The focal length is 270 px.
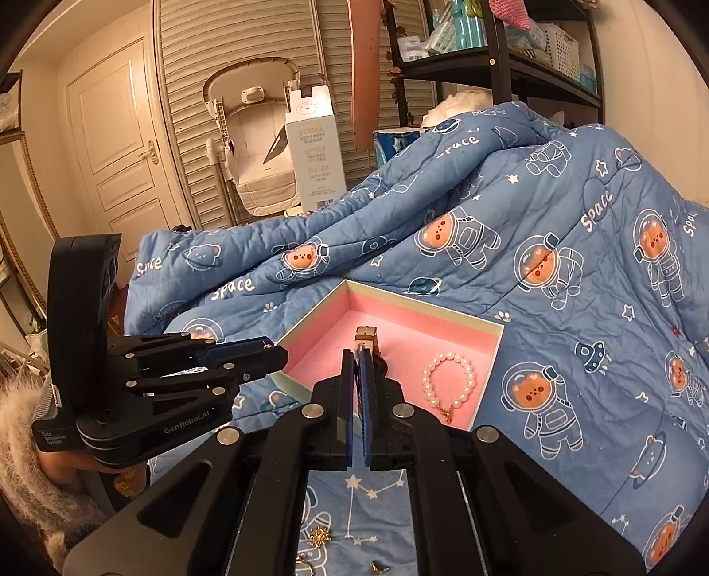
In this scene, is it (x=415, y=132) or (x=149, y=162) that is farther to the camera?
(x=149, y=162)

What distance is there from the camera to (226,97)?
3.220 ft

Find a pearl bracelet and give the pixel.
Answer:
(450, 379)

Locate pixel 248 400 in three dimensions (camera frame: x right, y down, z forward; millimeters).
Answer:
(-113, 123, 258)

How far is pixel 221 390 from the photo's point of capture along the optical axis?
0.121 m

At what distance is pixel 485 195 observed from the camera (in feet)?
1.002

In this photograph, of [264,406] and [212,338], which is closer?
[264,406]

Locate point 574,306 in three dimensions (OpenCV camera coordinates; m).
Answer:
(0.289, 0.028, 0.269)

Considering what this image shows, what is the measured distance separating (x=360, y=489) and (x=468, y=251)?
299mm

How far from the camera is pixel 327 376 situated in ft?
0.936

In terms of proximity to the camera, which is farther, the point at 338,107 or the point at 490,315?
the point at 338,107

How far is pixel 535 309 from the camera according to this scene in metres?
0.297

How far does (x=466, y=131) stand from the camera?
0.378 metres

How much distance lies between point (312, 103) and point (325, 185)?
0.207m

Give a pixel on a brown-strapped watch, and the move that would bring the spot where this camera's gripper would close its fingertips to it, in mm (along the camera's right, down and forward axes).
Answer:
(368, 335), offset (12, 9, 121)

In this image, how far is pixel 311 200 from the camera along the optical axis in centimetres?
63.4

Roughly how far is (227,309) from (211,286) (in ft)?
0.189

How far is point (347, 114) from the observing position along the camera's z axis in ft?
4.438

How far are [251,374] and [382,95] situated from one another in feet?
5.424
